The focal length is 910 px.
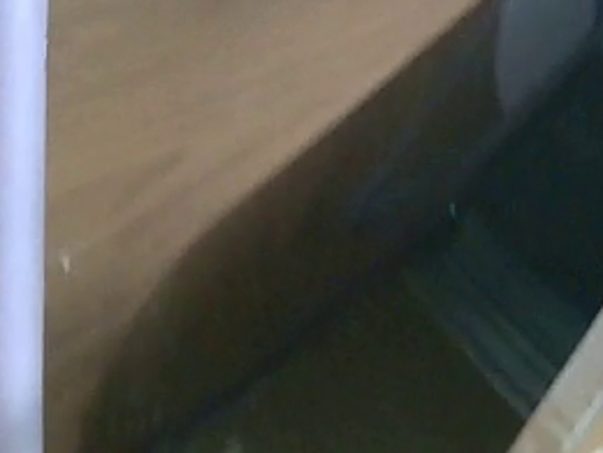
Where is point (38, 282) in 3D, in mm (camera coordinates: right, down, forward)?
(-57, 12, 195)

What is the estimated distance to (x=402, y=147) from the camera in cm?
17.0

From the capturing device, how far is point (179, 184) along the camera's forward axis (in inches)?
13.65

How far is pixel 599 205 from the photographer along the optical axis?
0.150m

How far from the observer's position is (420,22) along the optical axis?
47.5 centimetres

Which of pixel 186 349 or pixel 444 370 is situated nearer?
pixel 444 370

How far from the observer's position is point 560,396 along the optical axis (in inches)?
7.04

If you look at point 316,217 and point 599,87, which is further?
point 316,217

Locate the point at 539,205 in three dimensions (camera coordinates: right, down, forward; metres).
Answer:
(0.039, -0.004, 0.151)

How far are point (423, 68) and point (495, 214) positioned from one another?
0.128ft

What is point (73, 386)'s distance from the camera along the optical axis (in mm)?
281

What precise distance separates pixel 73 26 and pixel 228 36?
0.072 metres

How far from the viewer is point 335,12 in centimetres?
45.1

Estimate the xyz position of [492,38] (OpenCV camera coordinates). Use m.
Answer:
(0.033, -0.033, 0.160)

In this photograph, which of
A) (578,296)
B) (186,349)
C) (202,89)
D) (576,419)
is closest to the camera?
(578,296)

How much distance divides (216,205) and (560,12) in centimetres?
21.7

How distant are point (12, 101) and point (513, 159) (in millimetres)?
99

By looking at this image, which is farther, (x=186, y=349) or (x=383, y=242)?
(x=186, y=349)

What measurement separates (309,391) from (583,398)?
0.053 m

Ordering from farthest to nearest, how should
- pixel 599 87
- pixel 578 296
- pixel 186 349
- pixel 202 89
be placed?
pixel 202 89 → pixel 186 349 → pixel 578 296 → pixel 599 87

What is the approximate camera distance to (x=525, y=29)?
15.2 cm

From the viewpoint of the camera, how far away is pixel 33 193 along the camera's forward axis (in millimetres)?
188
